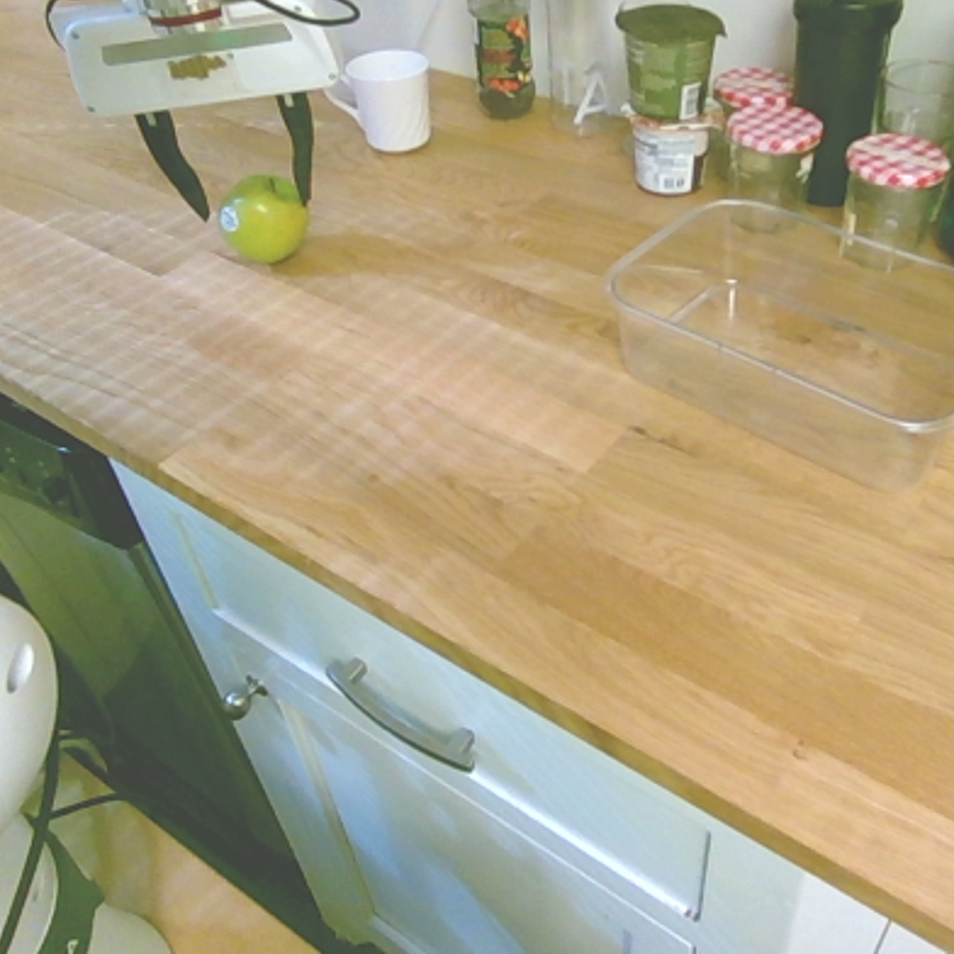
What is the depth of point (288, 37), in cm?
72.6
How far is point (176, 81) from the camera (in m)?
0.734
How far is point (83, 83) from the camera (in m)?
0.727
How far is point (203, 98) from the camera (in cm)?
74.4
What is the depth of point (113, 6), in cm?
71.2
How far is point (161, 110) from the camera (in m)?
0.751
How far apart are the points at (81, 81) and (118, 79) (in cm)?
2.7
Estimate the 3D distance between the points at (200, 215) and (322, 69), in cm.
17.1
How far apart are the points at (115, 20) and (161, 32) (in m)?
0.032
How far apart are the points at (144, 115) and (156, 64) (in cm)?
4.7
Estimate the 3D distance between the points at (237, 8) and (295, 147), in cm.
11.6
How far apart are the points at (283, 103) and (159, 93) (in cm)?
9.1
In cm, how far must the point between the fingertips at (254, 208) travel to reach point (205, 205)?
4.0
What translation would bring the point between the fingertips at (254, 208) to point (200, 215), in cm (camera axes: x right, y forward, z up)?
-4.0, -1.3, -0.8
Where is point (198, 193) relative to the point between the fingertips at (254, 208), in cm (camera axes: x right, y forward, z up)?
-4.0, -1.8, 0.9
